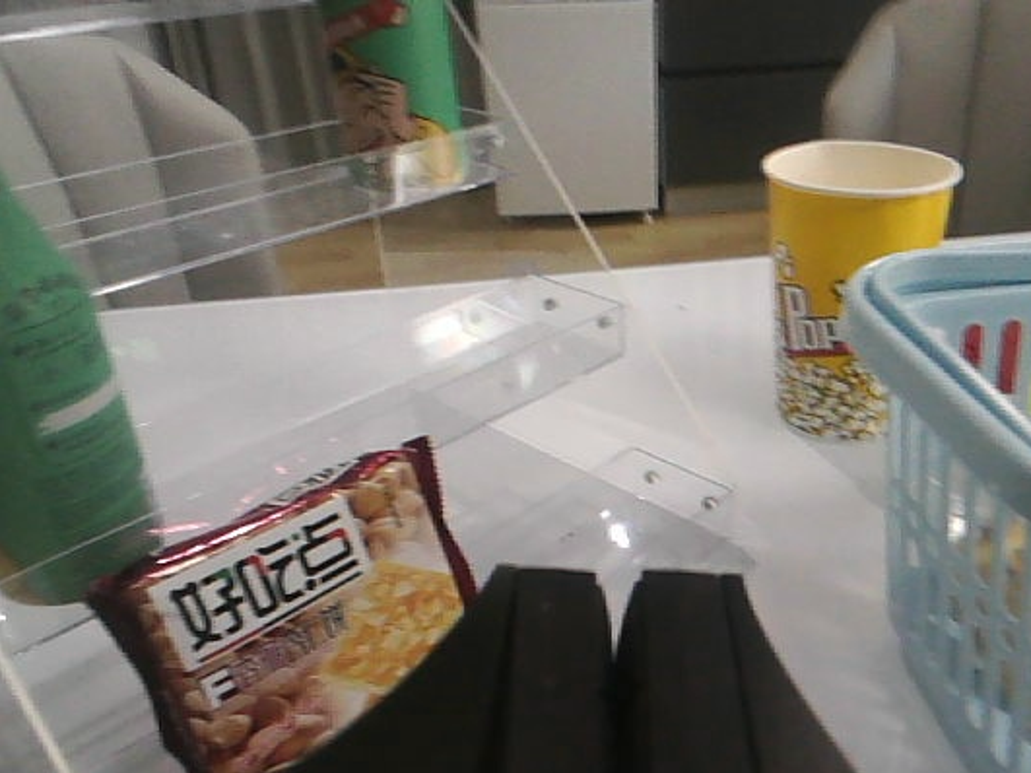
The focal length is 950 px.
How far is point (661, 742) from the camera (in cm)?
8.1
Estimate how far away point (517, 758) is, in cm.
8.0
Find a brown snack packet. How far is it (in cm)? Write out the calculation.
Position in the image: (270, 626)
Edges: (151, 696), (455, 544)
Span in the image = √((455 − 151)² + (696 − 544)²) = 340 px
Actual span ≈ 13.3 cm
Distance = focal length × actual span ÷ span in the image = 950 × 13.3 ÷ 340 = 37.2 cm
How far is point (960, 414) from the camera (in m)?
0.311
